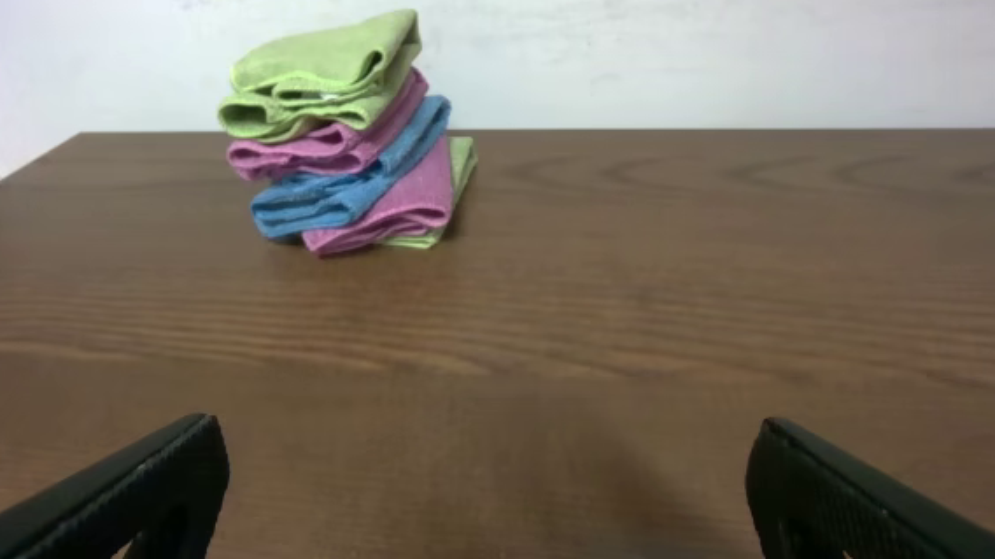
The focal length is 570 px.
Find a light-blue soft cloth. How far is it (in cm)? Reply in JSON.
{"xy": [312, 200], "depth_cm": 40.7}
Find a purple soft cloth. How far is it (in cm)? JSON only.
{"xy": [335, 149], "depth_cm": 38.7}
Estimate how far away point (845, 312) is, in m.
0.355
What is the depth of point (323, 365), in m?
0.340
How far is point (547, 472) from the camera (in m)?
0.274
